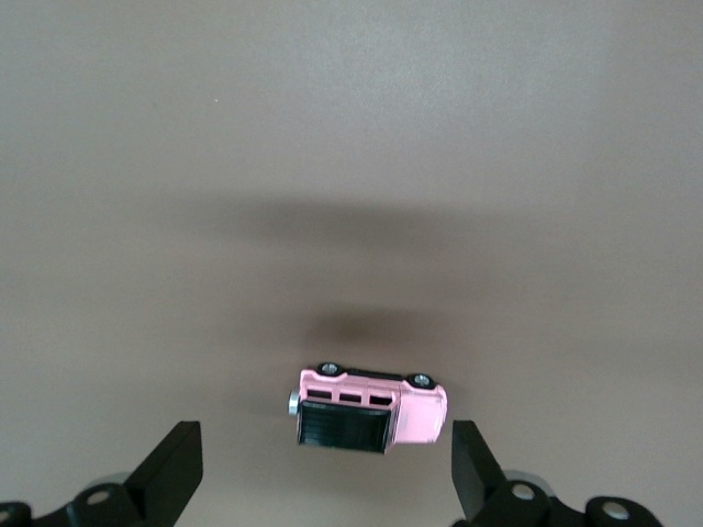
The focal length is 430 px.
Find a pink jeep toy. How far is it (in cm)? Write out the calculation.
Pixel: (347, 408)
Endpoints: (289, 400), (445, 417)
Apparent size = √((445 − 289)² + (417 − 400)²) = 157 px
Actual size ≈ 12.9 cm
Distance from the camera = focal length × actual size / apparent size = 430 × 12.9 / 157 = 35.3 cm
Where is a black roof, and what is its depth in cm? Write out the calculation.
Pixel: (327, 425)
Endpoints: (300, 421), (389, 431)
Apparent size = √((389 − 300)² + (431 − 421)²) = 90 px
Actual size ≈ 7.0 cm
Distance from the camera = focal length × actual size / apparent size = 430 × 7.0 / 90 = 33.4 cm
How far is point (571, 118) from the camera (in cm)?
30.2
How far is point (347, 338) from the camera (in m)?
0.36
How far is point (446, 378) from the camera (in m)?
0.37
